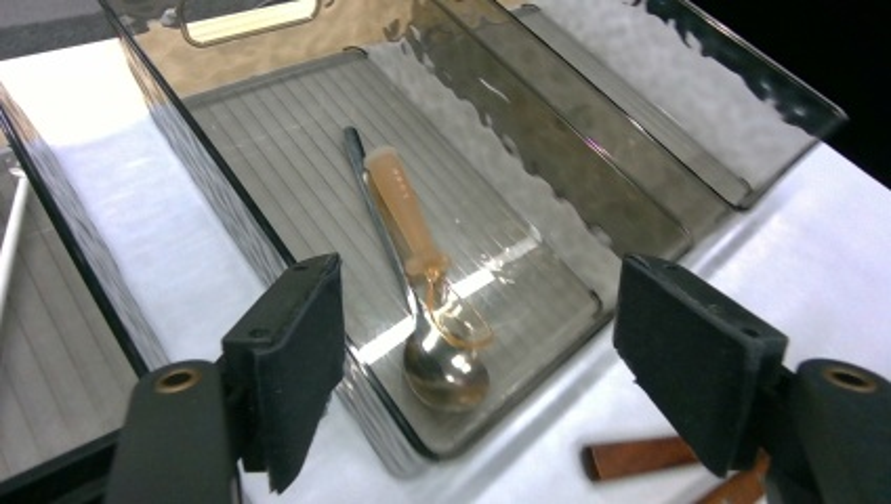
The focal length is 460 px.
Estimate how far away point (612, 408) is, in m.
0.232
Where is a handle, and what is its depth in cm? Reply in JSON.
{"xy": [425, 261], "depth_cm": 24.1}
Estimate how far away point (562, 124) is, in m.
0.228
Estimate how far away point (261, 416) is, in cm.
6.7
